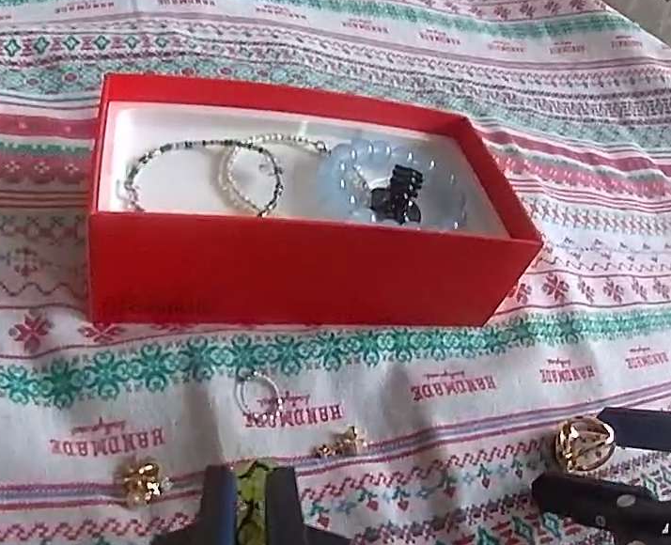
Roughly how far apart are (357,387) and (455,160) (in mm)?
127

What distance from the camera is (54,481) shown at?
160 mm

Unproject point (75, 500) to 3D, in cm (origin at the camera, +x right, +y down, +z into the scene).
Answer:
(-8.1, 7.2, 16.0)

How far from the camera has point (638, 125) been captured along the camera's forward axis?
49.0 cm

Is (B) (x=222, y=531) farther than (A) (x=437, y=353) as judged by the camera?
No

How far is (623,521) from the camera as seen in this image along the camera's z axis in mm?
171

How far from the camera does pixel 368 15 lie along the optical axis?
0.445m

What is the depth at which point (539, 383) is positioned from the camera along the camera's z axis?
0.255m

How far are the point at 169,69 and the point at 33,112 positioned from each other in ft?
0.267

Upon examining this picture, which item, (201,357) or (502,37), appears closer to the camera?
(201,357)

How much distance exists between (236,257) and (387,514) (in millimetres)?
106

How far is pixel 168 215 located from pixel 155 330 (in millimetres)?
55

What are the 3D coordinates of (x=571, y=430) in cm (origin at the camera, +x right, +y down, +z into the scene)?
(10.8, 6.7, 23.8)

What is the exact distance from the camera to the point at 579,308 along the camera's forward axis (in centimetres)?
29.7

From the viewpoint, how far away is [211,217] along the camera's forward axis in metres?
0.183

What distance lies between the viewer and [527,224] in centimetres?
24.1

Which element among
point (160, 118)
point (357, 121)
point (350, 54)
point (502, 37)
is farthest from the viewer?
point (502, 37)

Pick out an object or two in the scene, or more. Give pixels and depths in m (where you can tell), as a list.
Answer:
- red box (308, 215)
- gold brooch (584, 442): 0.234 m
- green bracelet (250, 543)
- pale blue bracelet (391, 187)
- small silver ring (258, 393)
